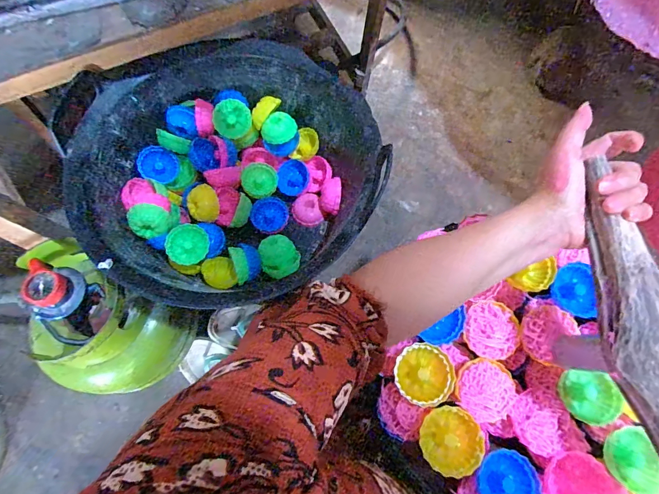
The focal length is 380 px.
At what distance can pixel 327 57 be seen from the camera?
36.92 inches

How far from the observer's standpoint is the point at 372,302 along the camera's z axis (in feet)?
1.013

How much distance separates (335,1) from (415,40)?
0.262 m

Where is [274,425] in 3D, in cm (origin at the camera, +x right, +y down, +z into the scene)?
(-3.1, 10.1, 21.4)

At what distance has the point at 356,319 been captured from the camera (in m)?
0.304

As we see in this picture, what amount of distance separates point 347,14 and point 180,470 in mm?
1238

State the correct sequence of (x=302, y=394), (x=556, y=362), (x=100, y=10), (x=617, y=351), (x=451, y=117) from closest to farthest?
1. (x=302, y=394)
2. (x=617, y=351)
3. (x=556, y=362)
4. (x=100, y=10)
5. (x=451, y=117)

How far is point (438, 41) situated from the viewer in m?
1.156

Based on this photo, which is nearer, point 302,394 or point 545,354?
point 302,394

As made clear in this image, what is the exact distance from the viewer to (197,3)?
51.4 centimetres

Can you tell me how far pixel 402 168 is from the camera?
0.958 metres

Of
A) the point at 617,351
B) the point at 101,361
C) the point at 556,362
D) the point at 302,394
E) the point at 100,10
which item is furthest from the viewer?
the point at 101,361

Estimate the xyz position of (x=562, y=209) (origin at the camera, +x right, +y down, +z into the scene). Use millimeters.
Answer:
(197, -32, 320)

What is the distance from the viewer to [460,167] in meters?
0.968

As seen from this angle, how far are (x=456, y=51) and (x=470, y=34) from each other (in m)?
0.104

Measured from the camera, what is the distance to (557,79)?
1.052 meters

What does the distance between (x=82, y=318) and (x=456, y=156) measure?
2.896 ft

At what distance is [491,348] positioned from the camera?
0.403m

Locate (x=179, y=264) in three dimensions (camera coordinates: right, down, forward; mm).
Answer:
(-219, 25, 554)

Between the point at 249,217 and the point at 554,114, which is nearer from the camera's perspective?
the point at 249,217

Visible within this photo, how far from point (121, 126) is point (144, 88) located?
0.070 meters

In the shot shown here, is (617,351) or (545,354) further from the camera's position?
(545,354)

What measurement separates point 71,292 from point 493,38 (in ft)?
4.145
